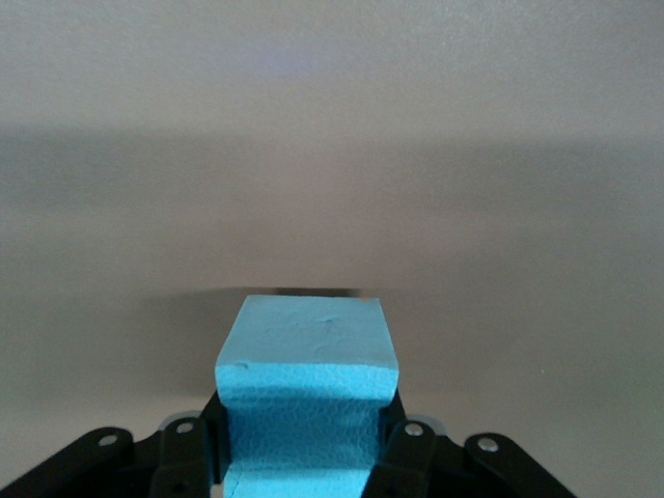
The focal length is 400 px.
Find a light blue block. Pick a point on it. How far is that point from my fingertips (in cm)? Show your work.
Where the fingertips would meet: pixel (310, 405), depth ≈ 16.4 cm
Light blue block: pixel (307, 368), depth ≈ 12.6 cm
Forward = object depth − fingertip depth = 12.6 − 16.4 = -3.8 cm
Right of the fingertips ≈ 0.2 cm
Down from the fingertips ≈ -2.6 cm
Total distance = √(forward² + right² + down²) = √((-3.8)² + 0.2² + (-2.6)²) = 4.6 cm
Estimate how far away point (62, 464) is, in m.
0.096
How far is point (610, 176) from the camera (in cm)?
17.7
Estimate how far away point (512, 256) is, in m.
0.185
